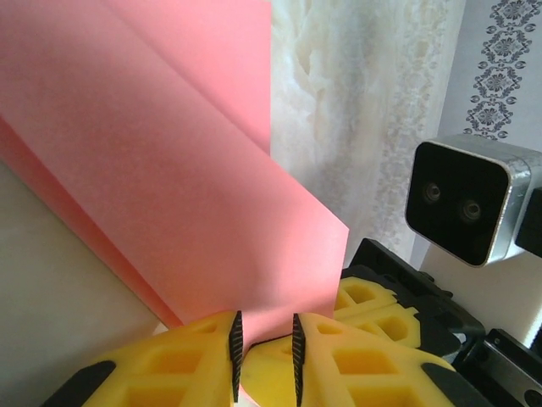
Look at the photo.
lens-to-spot at (150, 266) distance - 8cm
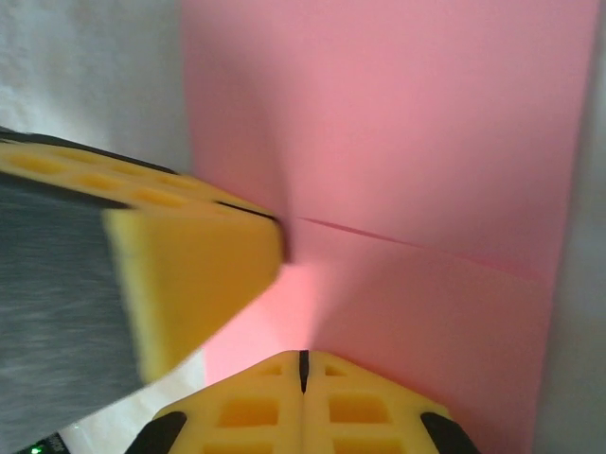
lens-to-spot at (112, 43) distance - 14cm
